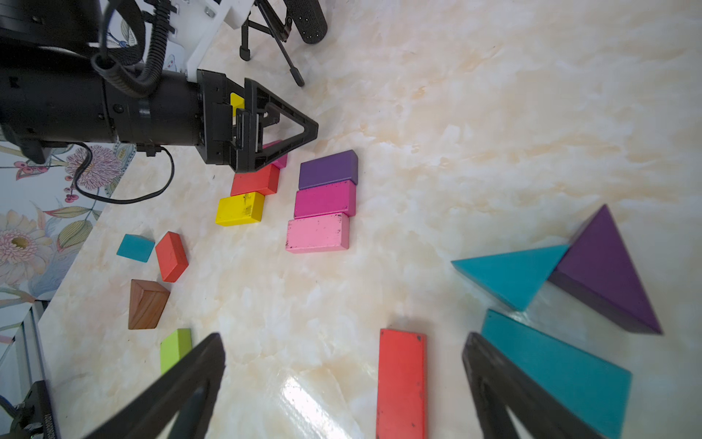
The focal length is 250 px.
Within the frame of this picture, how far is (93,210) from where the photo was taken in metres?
0.547

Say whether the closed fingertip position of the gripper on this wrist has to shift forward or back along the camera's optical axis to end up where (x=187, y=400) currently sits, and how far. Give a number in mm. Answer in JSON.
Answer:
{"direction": "back", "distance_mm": 19}

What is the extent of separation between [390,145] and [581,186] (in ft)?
0.459

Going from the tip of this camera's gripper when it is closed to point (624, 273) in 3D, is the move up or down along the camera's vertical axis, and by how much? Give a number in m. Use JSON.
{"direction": "up", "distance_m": 0.023}

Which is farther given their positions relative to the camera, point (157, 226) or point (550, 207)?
point (157, 226)

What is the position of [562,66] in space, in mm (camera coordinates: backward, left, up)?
(-187, -168, 103)

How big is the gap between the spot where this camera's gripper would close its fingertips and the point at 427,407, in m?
0.105

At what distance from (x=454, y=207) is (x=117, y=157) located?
70.9 centimetres

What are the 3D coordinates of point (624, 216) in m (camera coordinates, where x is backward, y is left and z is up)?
(-0.144, -0.166, -0.003)

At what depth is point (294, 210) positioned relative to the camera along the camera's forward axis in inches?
10.34

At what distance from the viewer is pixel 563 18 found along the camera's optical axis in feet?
0.650

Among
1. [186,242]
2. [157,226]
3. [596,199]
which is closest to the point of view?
[596,199]

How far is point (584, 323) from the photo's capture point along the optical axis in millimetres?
137

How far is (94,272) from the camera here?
1.406 feet

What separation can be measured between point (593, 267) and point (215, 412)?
0.302 meters

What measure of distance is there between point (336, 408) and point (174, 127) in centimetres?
23.1

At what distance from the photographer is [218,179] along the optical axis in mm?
346

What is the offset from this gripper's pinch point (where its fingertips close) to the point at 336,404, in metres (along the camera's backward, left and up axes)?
(-0.087, 0.006, -0.083)

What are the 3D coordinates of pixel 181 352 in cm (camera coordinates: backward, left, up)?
(-25.4, 16.7, -13.7)

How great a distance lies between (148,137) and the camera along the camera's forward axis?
0.186m

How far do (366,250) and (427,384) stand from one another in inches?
3.79

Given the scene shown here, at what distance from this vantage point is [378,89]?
265mm

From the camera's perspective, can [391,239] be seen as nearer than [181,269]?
Yes

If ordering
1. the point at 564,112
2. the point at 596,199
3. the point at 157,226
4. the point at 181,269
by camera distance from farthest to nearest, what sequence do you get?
1. the point at 157,226
2. the point at 181,269
3. the point at 564,112
4. the point at 596,199

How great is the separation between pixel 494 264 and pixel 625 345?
0.072 meters

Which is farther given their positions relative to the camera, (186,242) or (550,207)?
(186,242)

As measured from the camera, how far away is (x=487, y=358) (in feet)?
0.265
